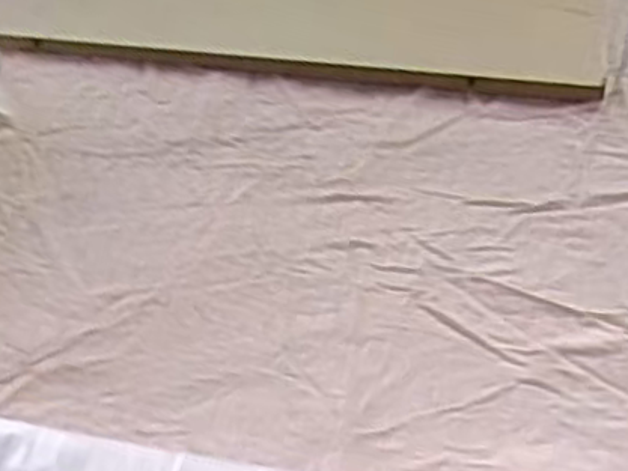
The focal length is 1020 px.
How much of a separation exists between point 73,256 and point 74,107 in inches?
6.07

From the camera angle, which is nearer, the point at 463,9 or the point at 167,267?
the point at 167,267

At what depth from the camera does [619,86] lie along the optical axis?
70.8 cm

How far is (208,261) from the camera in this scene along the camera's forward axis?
0.589 meters

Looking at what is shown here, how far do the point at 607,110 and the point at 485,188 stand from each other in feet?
0.384

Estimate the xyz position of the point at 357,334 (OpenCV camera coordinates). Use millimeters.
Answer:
(23, 53, 547)

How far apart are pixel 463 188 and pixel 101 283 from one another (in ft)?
0.749

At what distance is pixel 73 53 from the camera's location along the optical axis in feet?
2.483

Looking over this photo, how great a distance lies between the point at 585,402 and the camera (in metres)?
0.510

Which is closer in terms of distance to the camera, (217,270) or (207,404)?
(207,404)

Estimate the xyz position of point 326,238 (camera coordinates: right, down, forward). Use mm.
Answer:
(7, 2, 606)

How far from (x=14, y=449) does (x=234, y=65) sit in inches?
14.08

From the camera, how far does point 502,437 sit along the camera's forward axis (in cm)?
49.6

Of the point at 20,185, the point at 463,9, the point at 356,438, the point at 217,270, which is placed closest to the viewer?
the point at 356,438

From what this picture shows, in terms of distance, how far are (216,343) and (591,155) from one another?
0.913 feet

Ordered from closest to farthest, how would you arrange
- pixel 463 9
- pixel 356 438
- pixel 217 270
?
pixel 356 438
pixel 217 270
pixel 463 9

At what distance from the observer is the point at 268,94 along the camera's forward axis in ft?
2.356

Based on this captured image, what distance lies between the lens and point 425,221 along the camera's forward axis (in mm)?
613

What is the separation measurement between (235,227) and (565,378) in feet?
0.694

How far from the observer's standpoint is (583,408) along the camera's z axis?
50.8cm

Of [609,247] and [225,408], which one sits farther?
[609,247]

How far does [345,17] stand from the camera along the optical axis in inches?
32.45

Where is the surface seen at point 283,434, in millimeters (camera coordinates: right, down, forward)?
(-15, 97, 497)
